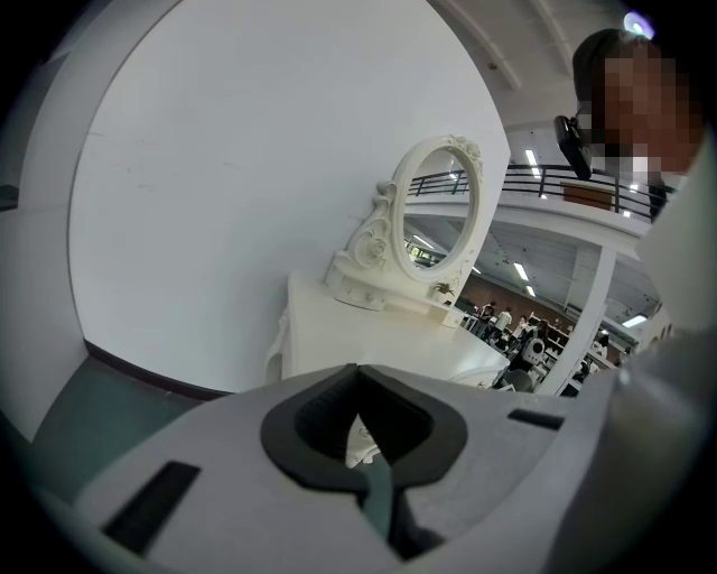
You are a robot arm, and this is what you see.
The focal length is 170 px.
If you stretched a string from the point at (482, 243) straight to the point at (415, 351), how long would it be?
894 millimetres
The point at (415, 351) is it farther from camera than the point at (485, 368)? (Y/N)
N
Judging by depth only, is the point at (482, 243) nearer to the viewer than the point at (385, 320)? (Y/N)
N
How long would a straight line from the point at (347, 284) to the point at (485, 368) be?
548 millimetres
